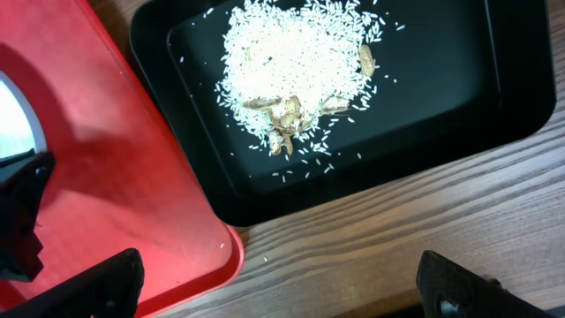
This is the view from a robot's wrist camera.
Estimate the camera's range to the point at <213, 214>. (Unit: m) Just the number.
0.289
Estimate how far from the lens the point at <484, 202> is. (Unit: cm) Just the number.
26.8
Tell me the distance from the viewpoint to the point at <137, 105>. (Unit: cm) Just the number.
25.9
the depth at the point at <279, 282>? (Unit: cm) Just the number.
31.1
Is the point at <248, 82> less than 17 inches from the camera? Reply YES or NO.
YES
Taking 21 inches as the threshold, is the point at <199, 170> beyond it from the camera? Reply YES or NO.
NO
